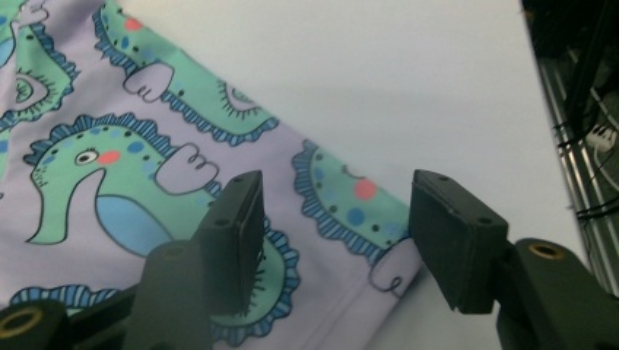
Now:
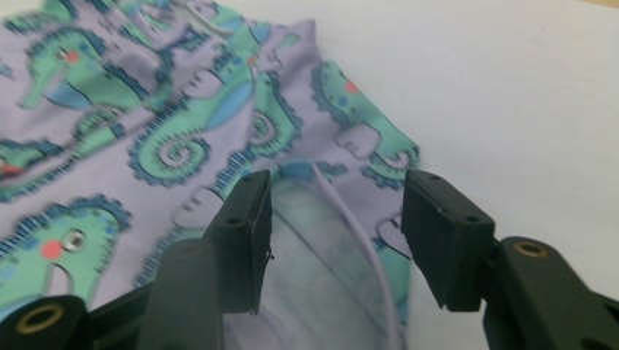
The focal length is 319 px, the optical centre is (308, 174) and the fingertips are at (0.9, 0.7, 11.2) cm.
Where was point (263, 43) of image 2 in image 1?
out of view
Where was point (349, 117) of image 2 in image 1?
[134, 58]
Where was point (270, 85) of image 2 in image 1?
[35, 39]
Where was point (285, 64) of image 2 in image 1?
[53, 13]
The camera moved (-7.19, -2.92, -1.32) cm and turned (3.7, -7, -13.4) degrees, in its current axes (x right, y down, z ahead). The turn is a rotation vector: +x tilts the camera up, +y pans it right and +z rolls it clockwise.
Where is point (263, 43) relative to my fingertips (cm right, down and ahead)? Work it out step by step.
In image 1: out of view, so can't triangulate
Estimated depth ≈ 20.6 cm
Right of the camera ≈ -3.0 cm
Down from the camera ≈ -8.6 cm
From the fingertips = (right, down, depth) − fingertips = (-3.0, -8.6, 20.6) − (0.9, 0.7, 11.2) = (-3.9, -9.3, 9.4) cm
Between the fingers? no
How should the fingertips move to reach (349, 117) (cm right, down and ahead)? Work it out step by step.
In image 1: (134, 58)
Lens distortion: small
With the camera's turn undone = (134, 58) rotated by (-3.7, 7, 13.4) degrees = (211, 56)
Parallax in x = 211 − 349 = -138 px
Pixels from centre = 211 − 308 = -97 px
Depth = (focal length × move right − pixels from centre × move ahead) / parallax = (319 × (-7.19) − (-97) × (-1.32)) / (-138) = (-2293.61 − 128.04) / (-138) = -2421.65 / (-138) = 17.5 cm
Right of the camera = (x − centre x) × depth / focal length = (349 − 308) × 17.5 / 319 = 2.2 cm
Down from the camera = (y − centre y) × depth / focal length = (117 − 174) × 17.5 / 319 = -3.1 cm
From the fingertips = (right, down, depth) − fingertips = (2.2, -3.1, 17.5) − (0.9, 0.7, 11.2) = (1.3, -3.8, 6.3) cm
Between the fingers? no
